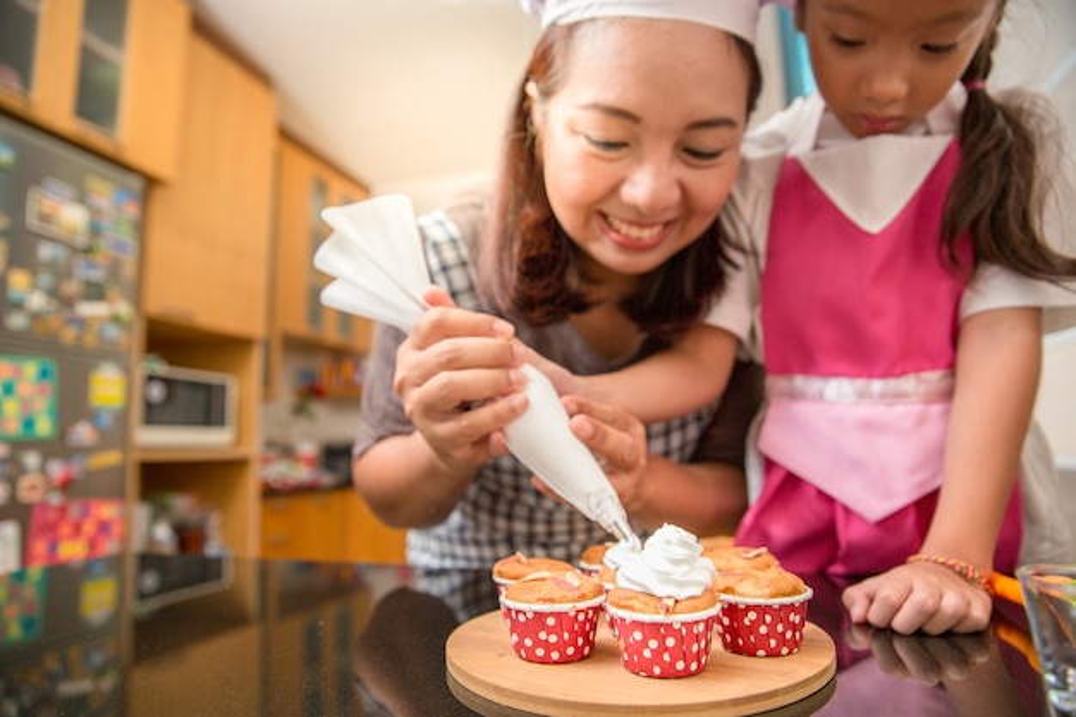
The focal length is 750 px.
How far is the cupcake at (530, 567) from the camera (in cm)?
48.6
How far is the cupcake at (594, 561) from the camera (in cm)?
53.5
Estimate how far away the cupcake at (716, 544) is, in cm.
56.0
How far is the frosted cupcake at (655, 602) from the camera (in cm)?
39.1
